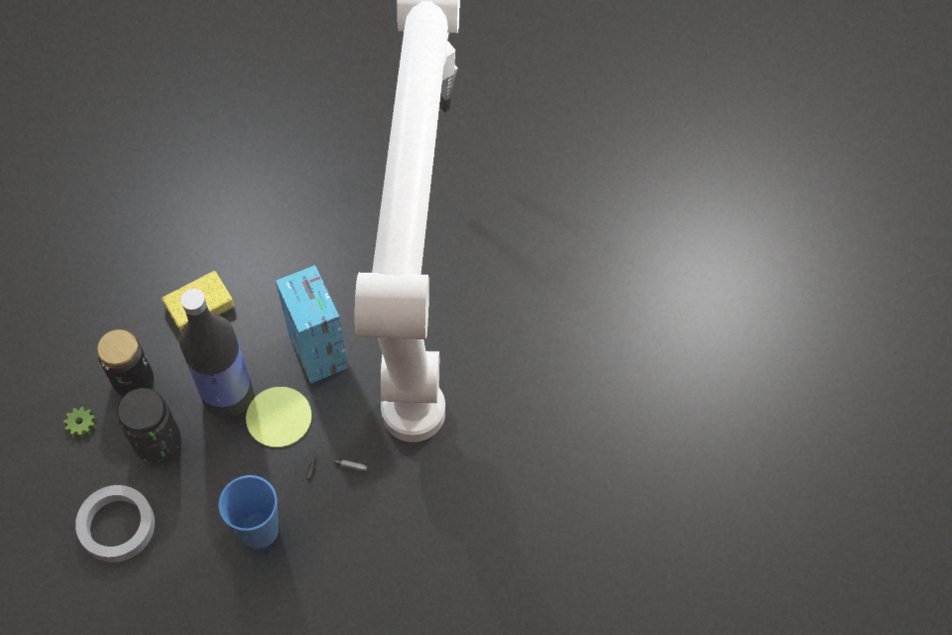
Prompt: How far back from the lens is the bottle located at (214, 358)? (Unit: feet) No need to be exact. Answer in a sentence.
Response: The image puts the bottle located at (214, 358) at a depth of 6 ft.

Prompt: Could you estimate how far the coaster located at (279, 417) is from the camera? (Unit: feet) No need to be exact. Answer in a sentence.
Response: The distance from the camera to the coaster located at (279, 417) is 7 ft.

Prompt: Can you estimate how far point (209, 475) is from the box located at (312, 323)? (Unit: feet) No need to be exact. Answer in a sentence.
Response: Measured in 3D, the distance from the box located at (312, 323) to point (209, 475) is 1 ft.

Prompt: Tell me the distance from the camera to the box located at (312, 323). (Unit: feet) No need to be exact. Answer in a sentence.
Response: The depth at the box located at (312, 323) is 6 ft.

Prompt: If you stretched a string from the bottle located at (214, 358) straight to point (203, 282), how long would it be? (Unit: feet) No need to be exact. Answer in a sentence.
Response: Measured in 3D, the distance from the bottle located at (214, 358) to point (203, 282) is 1 ft.

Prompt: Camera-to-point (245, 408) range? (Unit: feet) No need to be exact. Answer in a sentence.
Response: The depth of point (245, 408) is 7 ft.

